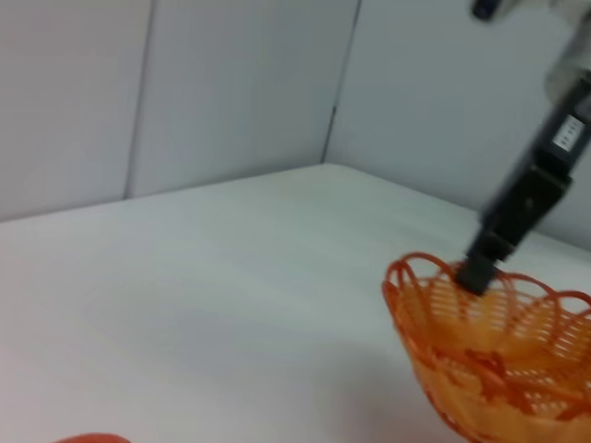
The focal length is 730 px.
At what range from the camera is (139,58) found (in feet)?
1.93

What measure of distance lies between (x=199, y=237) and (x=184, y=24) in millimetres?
185

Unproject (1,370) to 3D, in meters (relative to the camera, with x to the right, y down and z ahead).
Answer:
(-0.140, 0.071, 0.355)

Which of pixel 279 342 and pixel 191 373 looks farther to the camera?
pixel 279 342

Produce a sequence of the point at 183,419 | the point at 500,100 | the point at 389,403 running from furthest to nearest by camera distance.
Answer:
the point at 500,100 → the point at 389,403 → the point at 183,419

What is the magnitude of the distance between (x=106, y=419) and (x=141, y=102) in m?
0.33

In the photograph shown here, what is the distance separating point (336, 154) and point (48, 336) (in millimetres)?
599

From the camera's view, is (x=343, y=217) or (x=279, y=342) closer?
(x=279, y=342)

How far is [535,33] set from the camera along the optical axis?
804 millimetres

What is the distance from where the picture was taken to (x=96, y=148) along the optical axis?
1.904ft

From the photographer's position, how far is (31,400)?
1.109 ft

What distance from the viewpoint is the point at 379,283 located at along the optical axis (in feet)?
1.88

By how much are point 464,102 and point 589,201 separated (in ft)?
0.58

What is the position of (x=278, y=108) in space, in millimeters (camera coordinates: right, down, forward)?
(-18, -123, 801)

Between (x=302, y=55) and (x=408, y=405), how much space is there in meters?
0.50

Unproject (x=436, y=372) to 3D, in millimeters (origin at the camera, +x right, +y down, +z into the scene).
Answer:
(61, 66, 319)

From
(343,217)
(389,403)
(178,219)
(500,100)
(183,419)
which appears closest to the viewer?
(183,419)

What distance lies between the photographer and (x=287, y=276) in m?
0.55

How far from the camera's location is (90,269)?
483mm

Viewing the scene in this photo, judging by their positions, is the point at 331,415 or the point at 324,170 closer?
the point at 331,415

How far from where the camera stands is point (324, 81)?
0.88 m

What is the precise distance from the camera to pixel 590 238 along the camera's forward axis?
81.3 centimetres

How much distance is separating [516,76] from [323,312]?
1.490 feet
